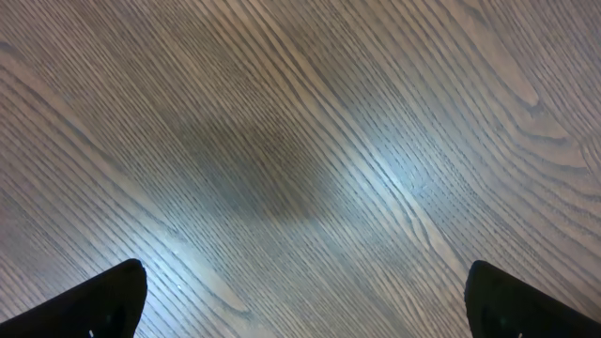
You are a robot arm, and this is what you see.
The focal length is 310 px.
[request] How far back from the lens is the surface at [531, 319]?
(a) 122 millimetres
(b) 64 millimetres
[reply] b
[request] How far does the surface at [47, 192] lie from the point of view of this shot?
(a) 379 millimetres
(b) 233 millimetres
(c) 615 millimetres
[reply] b
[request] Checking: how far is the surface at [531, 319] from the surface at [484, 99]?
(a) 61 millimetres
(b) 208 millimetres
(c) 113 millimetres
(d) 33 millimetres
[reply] b
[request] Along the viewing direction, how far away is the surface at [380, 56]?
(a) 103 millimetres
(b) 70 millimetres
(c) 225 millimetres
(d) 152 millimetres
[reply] c
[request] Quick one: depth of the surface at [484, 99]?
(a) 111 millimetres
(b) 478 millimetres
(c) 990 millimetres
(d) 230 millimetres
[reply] d
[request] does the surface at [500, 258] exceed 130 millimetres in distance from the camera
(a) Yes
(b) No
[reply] a
